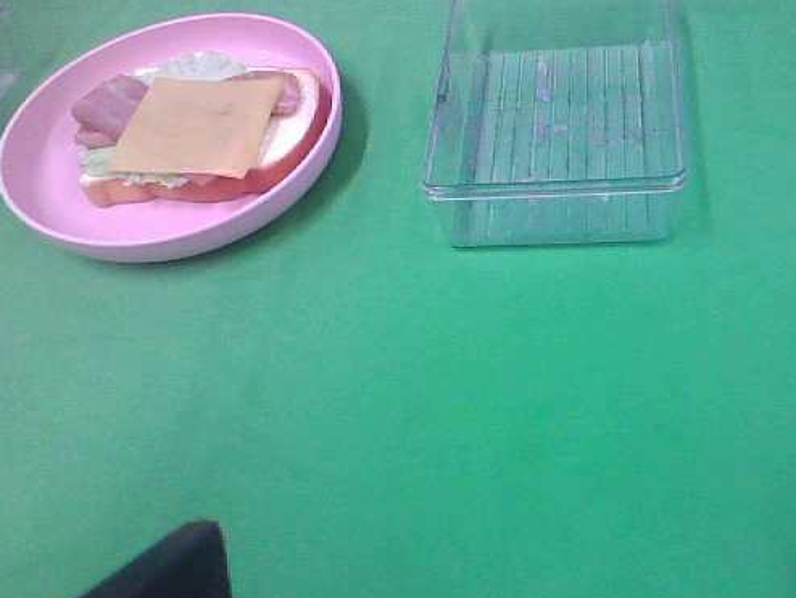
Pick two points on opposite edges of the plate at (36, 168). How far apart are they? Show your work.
Physical span ≈ 19.9 cm
Edges: (5, 201), (339, 80)
Apparent span = √((339 − 5)² + (201 − 80)²) = 355 px
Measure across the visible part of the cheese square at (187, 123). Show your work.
Physical span ≈ 8.5 cm
Edges: (130, 121), (265, 128)
Apparent span = √((265 − 130)² + (128 − 121)²) = 135 px
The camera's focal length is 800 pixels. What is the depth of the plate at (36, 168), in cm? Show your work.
Distance from the camera = focal length × physical span ÷ apparent span = 800 × 19.9 ÷ 355 = 44.8 cm
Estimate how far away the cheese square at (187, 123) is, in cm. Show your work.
Distance from the camera = focal length × physical span ÷ apparent span = 800 × 8.5 ÷ 135 = 50.4 cm
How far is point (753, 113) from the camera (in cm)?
47.5
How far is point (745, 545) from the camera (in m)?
0.333
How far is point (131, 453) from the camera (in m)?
0.391
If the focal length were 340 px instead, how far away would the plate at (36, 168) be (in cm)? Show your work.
Distance from the camera = focal length × physical span ÷ apparent span = 340 × 19.9 ÷ 355 = 19.1 cm
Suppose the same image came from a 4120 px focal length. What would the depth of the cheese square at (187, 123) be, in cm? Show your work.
Distance from the camera = focal length × physical span ÷ apparent span = 4120 × 8.5 ÷ 135 = 259.4 cm
